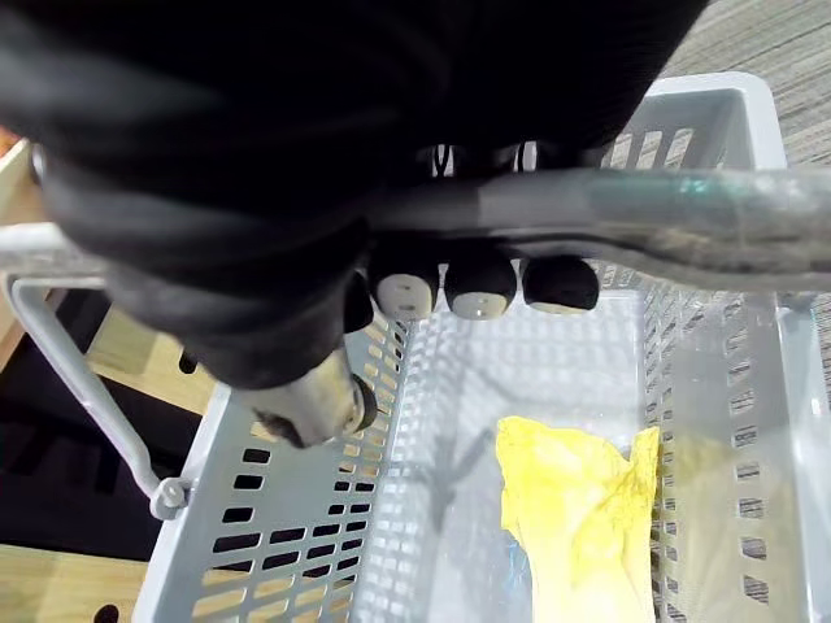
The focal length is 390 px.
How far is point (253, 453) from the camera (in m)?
0.21
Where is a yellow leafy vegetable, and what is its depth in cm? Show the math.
Location: (577, 508)
Edges: (500, 519), (651, 519)
Size in the image = 651 - 500 = 151 px
Physical size ≈ 9.4 cm
Distance from the camera = focal length * physical size / size in the image = 390 * 9.4 / 151 = 24.3 cm
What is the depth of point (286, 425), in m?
0.09
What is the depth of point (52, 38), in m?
0.04
